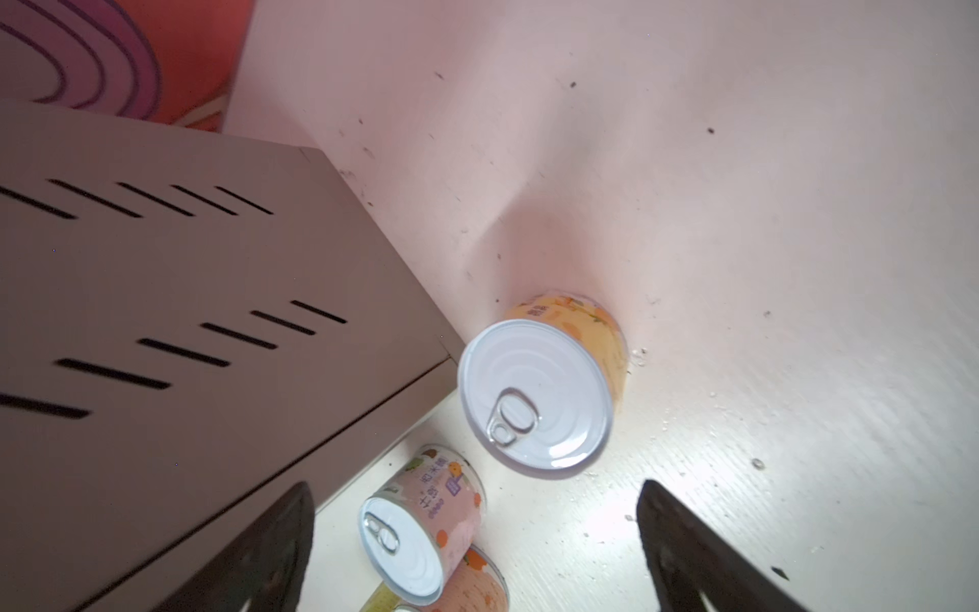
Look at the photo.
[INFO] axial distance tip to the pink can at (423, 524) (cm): 7
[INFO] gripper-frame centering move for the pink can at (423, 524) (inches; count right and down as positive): -1, 5
